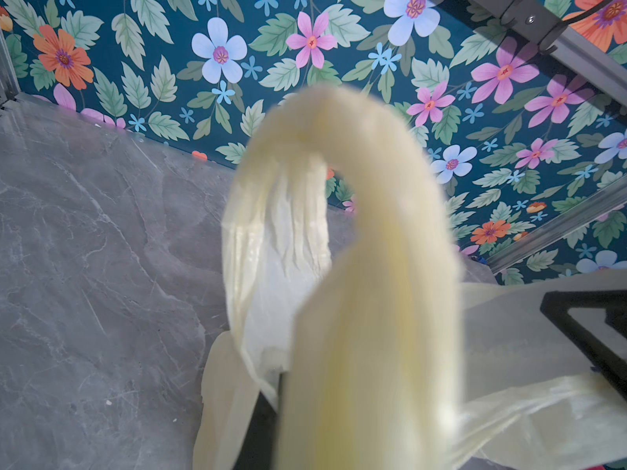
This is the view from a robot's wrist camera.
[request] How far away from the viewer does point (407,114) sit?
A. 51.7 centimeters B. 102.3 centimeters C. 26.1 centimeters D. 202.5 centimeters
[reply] A
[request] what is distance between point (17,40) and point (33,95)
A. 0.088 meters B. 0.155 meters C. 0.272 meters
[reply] A
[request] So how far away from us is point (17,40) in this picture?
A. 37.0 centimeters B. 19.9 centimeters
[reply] A
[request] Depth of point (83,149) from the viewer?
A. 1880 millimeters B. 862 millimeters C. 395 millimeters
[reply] C
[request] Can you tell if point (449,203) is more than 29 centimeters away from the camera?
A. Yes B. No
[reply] A
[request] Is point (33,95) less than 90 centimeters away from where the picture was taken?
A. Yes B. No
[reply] A
